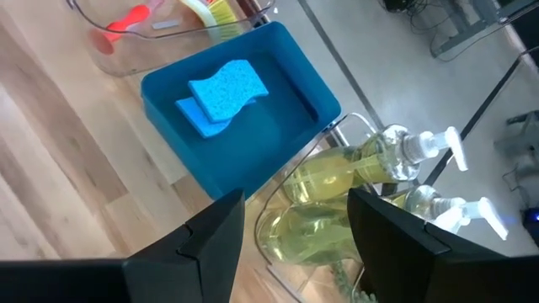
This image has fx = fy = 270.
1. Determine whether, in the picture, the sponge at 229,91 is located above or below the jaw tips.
above
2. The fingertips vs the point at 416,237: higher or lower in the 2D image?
higher
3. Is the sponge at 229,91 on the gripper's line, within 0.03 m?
no
